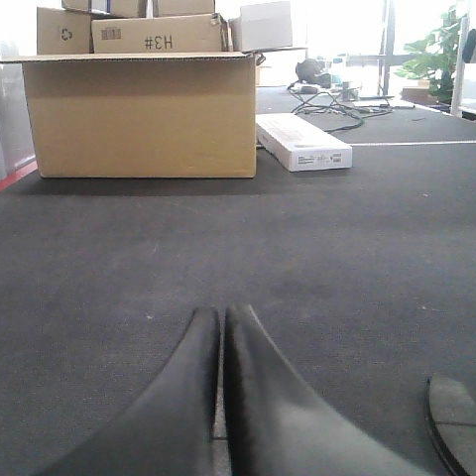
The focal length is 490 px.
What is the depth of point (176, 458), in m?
0.062
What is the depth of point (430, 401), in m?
0.357
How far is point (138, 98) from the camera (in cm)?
96.8
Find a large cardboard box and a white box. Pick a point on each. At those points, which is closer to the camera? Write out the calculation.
Large cardboard box: at (165, 114), depth ~ 97.6 cm
White box: at (261, 29), depth ~ 85.3 cm
Depths: 85.3 < 97.6
Closer to the camera: white box
